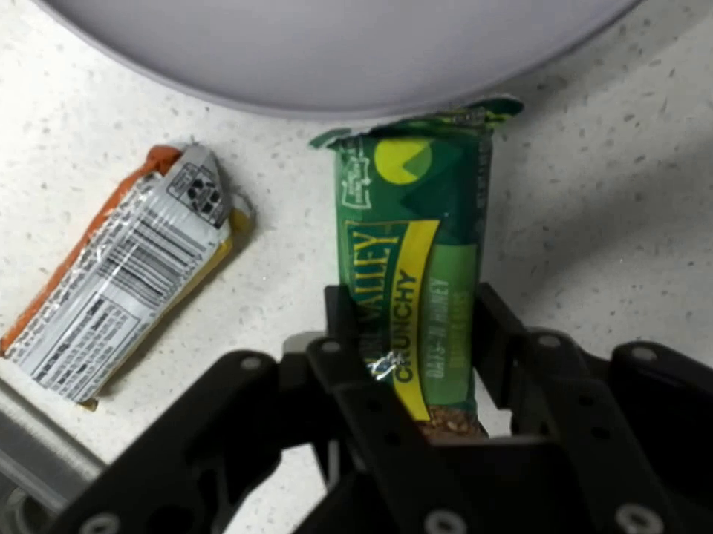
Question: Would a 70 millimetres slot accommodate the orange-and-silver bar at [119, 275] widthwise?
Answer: Yes.

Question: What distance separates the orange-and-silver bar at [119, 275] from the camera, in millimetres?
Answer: 188 millimetres.

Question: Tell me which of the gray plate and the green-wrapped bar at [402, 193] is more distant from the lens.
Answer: The gray plate.

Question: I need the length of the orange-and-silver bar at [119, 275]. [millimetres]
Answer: 107 millimetres.

